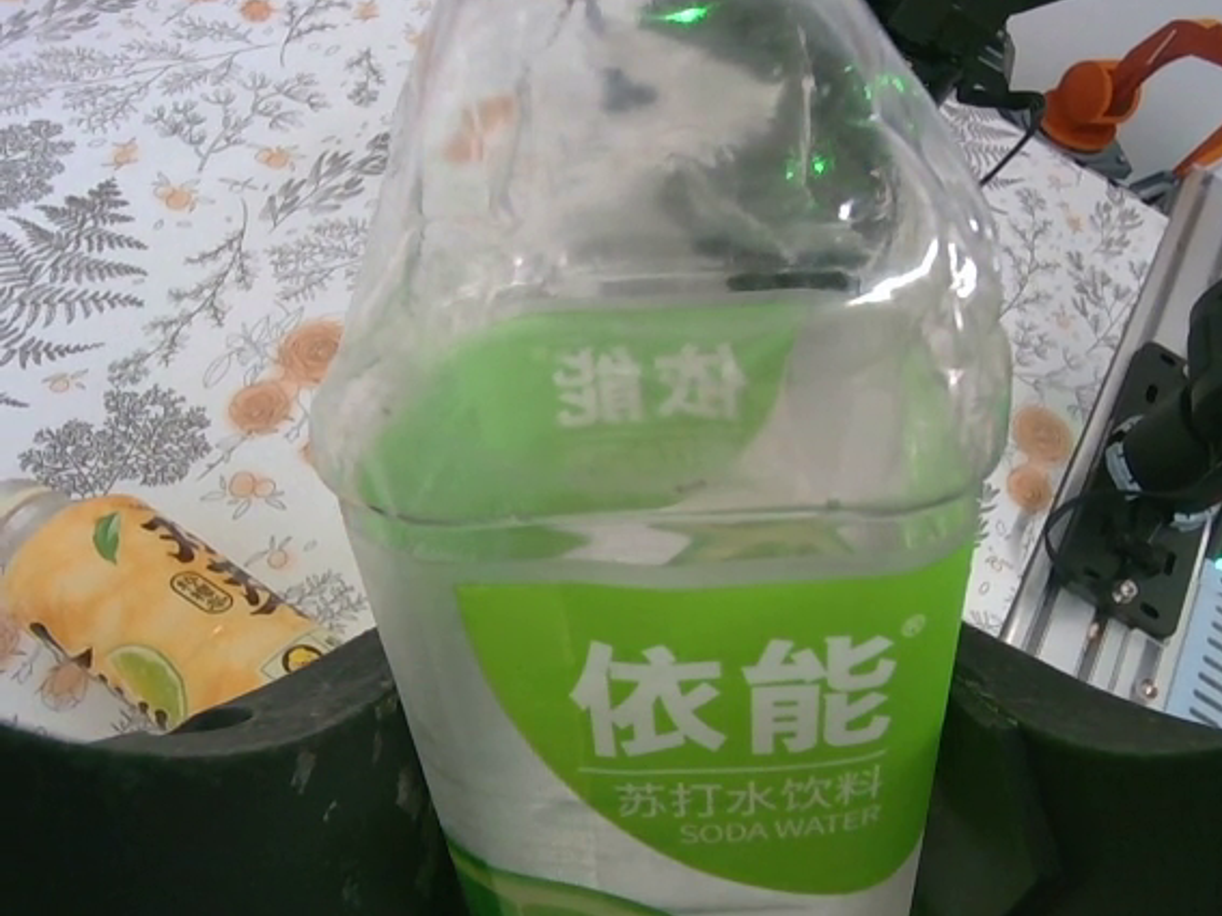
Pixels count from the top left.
How wide is the green label at (748, 729) where the fingers would close on it (cm)?
Answer: 3.7 centimeters.
what's the real distance the green label at (748, 729) to the yellow-orange bottle at (132, 595)
In cm, please.
Answer: 31.2 centimeters.
